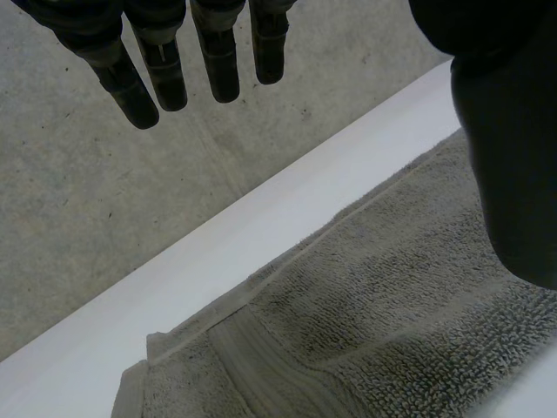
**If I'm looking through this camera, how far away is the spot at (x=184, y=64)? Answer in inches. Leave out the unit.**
23.1

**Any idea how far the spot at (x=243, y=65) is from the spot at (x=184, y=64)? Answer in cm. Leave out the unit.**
11.0

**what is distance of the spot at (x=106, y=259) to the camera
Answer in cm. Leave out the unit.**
55.9

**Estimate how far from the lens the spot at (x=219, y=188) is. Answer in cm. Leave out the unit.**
63.6

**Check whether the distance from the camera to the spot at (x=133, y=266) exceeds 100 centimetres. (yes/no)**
no

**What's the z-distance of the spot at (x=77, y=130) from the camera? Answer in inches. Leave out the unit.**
20.6

